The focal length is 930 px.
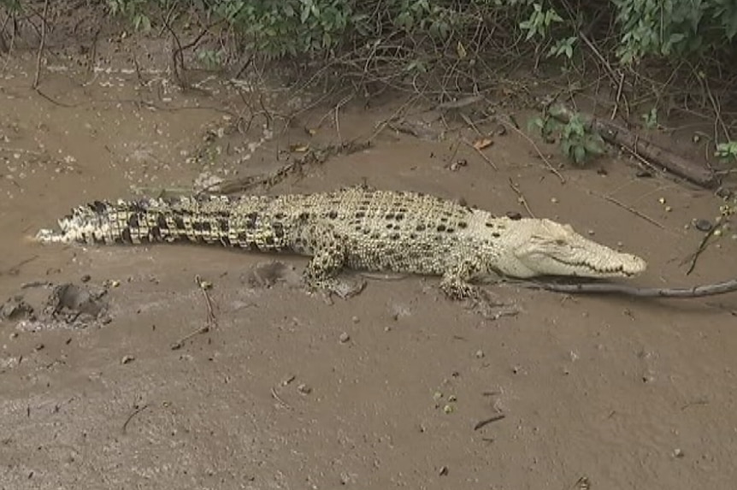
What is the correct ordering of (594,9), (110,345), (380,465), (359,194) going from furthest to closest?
(594,9), (359,194), (110,345), (380,465)

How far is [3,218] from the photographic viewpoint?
221 inches

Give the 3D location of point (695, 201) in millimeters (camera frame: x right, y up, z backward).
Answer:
(1877, 250, -5340)

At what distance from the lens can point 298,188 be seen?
19.1 feet

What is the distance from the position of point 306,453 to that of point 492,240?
1692 millimetres

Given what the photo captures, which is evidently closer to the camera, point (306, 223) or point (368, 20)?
point (306, 223)

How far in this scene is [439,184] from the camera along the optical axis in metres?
5.73

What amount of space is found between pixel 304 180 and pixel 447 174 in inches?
35.7

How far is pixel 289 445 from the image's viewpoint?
382 centimetres

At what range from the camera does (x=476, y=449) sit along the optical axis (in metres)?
3.74

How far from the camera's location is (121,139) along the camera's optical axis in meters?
6.43

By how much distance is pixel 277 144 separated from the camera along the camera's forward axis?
6.31 metres

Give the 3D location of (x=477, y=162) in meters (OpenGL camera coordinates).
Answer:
(0.69, 0.52, -5.90)

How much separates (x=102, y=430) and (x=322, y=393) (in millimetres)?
951

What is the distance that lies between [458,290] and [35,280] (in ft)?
7.34

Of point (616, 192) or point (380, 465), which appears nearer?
point (380, 465)

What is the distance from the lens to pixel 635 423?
382 centimetres

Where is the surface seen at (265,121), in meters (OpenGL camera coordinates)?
(-0.72, 0.86, -6.51)

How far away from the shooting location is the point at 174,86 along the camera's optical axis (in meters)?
6.96

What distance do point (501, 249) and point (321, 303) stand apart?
99cm

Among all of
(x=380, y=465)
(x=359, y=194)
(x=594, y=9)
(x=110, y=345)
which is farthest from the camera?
(x=594, y=9)

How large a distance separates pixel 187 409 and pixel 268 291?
3.04 feet

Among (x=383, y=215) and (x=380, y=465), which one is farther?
(x=383, y=215)
